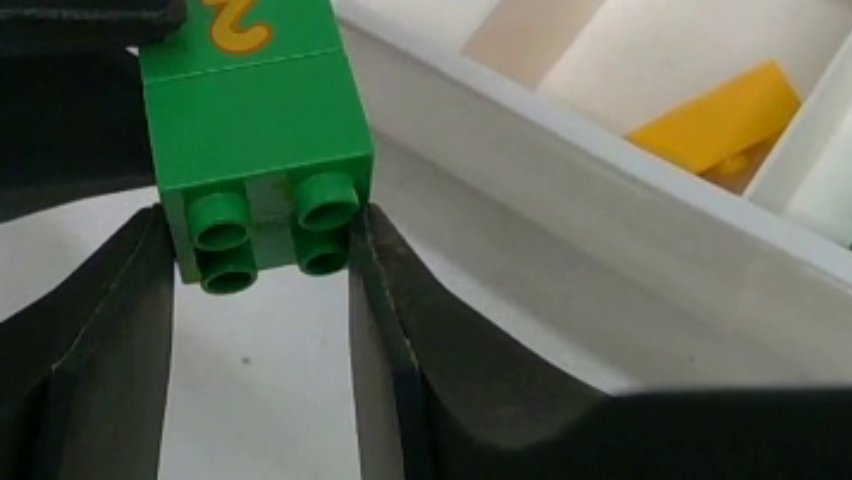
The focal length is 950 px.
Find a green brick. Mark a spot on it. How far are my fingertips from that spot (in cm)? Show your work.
Where the fingertips would meet: pixel (262, 229), depth ≈ 14.9 cm
Green brick: pixel (256, 113), depth ≈ 13.8 cm
Forward = object depth - fingertip depth = 13.8 - 14.9 = -1.1 cm
Right of the fingertips ≈ 0.0 cm
Down from the fingertips ≈ -1.8 cm
Distance = √(forward² + right² + down²) = √((-1.1)² + 0.0² + (-1.8)²) = 2.1 cm
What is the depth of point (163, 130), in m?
0.136
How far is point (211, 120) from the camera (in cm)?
13.7
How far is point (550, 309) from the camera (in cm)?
29.1
